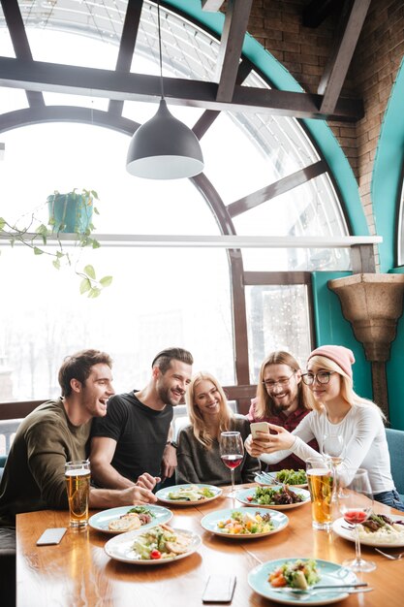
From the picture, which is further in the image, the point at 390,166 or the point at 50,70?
the point at 390,166

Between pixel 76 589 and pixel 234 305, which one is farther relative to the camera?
pixel 234 305

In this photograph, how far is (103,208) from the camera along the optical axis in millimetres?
3883

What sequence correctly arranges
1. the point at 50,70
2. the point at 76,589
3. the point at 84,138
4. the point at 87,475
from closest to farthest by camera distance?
the point at 76,589 < the point at 87,475 < the point at 50,70 < the point at 84,138

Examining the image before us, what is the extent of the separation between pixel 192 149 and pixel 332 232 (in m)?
2.40

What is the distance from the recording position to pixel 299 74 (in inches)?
171

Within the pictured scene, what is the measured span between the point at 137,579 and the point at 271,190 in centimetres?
346

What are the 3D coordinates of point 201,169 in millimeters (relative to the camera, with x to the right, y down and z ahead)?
(-5, -661, 2609)

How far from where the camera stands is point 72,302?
375 centimetres

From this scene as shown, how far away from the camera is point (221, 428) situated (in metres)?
2.62

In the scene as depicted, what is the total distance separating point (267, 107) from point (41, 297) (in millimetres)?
2013

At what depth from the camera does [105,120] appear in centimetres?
389

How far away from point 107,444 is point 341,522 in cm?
118

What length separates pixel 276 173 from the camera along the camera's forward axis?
4.35 meters

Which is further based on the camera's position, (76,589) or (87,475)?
(87,475)

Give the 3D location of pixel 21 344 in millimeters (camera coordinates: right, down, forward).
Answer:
(-1233, 282, 3623)

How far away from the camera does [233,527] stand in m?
1.57

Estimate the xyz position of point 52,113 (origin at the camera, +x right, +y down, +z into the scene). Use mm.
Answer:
(-1056, -1340, 3746)

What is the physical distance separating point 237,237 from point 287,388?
1456mm

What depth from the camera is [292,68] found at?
433 cm

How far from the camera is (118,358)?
3.86 metres

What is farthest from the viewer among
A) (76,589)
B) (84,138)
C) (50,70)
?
(84,138)

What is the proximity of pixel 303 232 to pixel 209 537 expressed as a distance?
3210 mm
